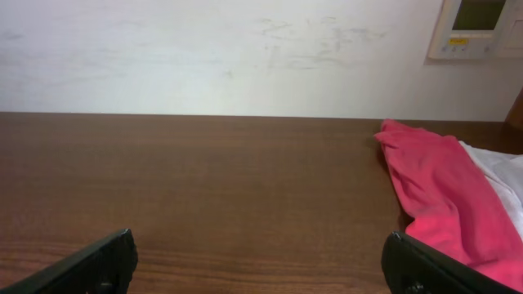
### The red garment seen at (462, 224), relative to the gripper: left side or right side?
right

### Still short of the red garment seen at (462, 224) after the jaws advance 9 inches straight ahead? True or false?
False

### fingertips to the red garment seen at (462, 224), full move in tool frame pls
Right: 9.4 inches, then down: 5.6 inches, then forward: 6.9 inches

